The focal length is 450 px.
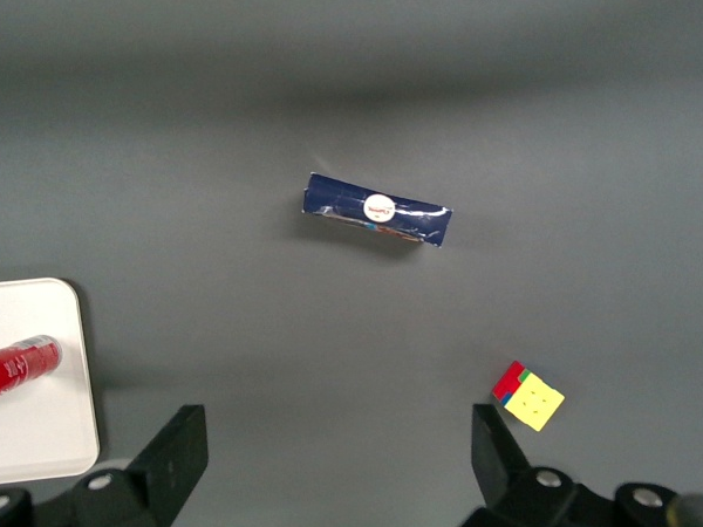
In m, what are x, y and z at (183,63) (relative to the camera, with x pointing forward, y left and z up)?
(0.575, 0.215, 0.256)

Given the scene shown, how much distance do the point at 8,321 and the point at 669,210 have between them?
0.897 m

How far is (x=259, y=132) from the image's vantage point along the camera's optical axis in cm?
58.5

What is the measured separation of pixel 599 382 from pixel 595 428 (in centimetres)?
6.6

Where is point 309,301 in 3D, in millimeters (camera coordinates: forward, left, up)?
(605, 55, -51)

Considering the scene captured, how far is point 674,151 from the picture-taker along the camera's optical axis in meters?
0.590

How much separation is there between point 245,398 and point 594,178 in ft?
1.827

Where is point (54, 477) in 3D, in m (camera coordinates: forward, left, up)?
(0.622, 0.403, -0.291)

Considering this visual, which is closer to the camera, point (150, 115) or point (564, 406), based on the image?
point (150, 115)

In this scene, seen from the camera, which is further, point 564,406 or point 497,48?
point 564,406

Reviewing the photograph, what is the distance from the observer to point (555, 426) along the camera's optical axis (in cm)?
62.3

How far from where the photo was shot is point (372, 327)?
0.609 m

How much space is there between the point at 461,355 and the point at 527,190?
0.787 ft

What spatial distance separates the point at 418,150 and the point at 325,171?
0.126m

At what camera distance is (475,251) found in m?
0.601

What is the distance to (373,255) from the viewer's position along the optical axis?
0.600 meters

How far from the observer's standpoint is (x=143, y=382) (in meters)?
0.614

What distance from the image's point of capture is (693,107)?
23.04 inches

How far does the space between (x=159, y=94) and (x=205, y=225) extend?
0.177 meters

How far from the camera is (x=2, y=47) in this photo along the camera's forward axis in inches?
22.52
